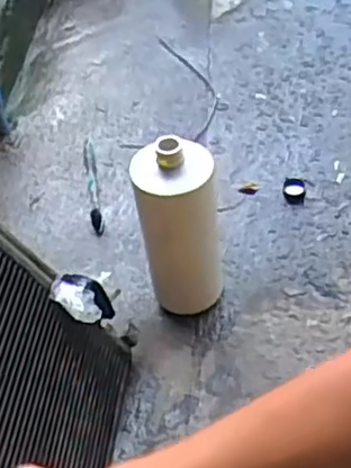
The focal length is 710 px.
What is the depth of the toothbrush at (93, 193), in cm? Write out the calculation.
Opposite edges: (87, 138), (99, 236)
Physical size across the line of sight ≈ 13.1 cm
Size in the image = √((99 − 87)² + (236 − 138)²) = 99 px
Depth = focal length × physical size ÷ size in the image = 710 × 13.1 ÷ 99 = 93.9 cm
